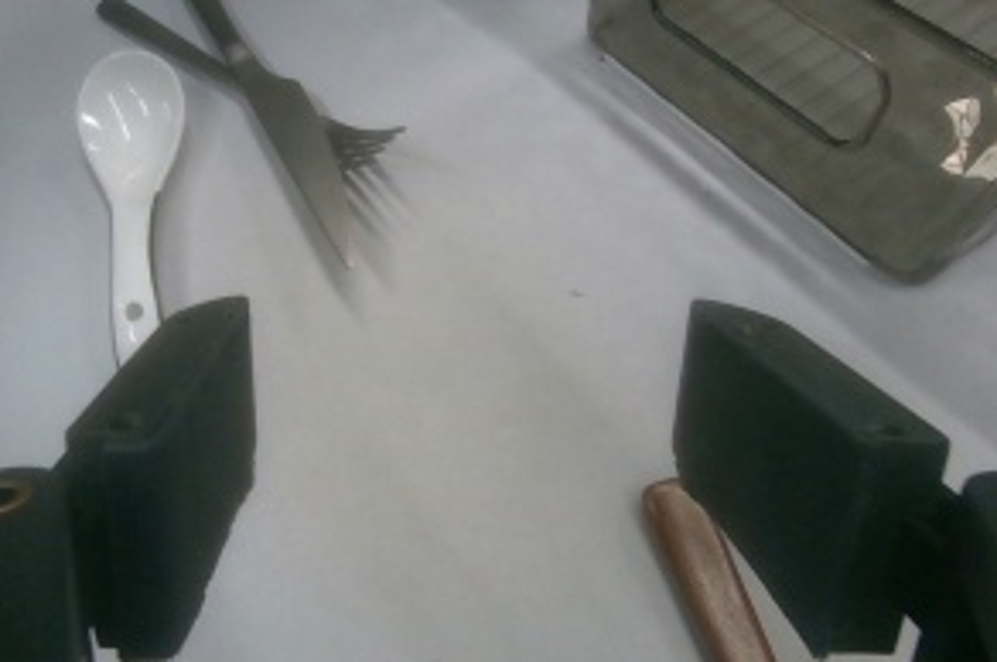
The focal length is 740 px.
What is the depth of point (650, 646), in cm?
18.0
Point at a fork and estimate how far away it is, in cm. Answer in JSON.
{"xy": [356, 141], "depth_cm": 27.3}
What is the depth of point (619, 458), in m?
0.20
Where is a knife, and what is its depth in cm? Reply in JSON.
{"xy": [281, 104], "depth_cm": 28.1}
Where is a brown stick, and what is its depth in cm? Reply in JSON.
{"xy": [684, 527], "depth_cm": 18.5}
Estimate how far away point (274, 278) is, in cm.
25.1
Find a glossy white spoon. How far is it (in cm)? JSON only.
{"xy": [131, 97], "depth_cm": 28.4}
